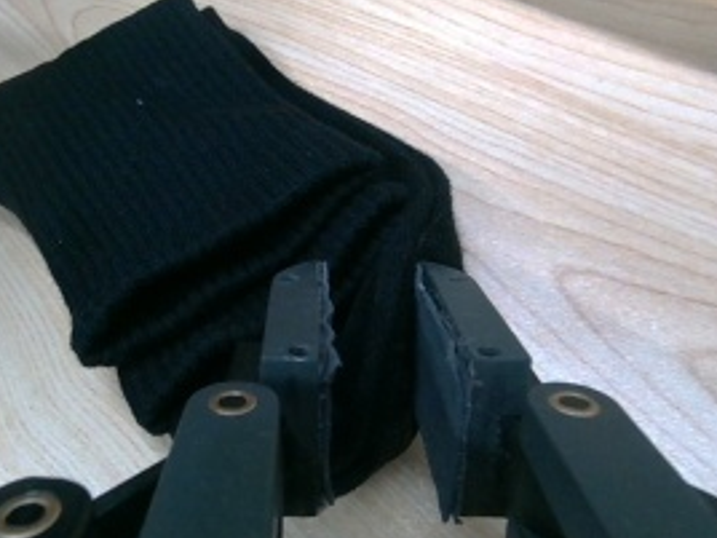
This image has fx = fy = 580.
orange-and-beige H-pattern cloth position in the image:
Orange-and-beige H-pattern cloth not found.
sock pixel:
(x=177, y=204)
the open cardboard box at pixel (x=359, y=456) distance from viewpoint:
No open cardboard box in this image.
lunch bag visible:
No.
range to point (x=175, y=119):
14 cm.
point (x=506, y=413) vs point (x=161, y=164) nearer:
Point (x=506, y=413).
